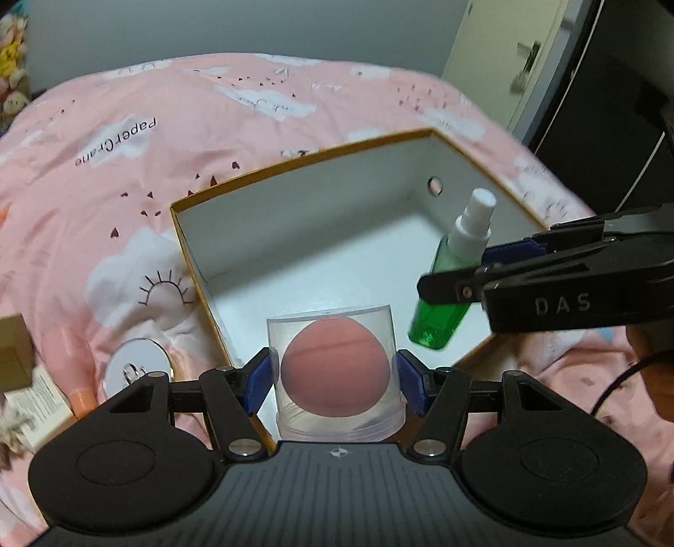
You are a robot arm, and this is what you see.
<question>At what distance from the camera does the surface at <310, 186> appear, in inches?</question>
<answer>11.7 inches.</answer>
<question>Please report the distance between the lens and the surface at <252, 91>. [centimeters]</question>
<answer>63.7 centimeters.</answer>
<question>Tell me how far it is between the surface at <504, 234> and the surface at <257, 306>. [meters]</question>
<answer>0.269 meters.</answer>
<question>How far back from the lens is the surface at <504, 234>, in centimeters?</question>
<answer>30.3 centimeters.</answer>
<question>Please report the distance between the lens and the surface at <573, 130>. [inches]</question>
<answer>55.5 inches.</answer>
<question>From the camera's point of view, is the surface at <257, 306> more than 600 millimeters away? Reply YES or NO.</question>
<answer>NO.</answer>
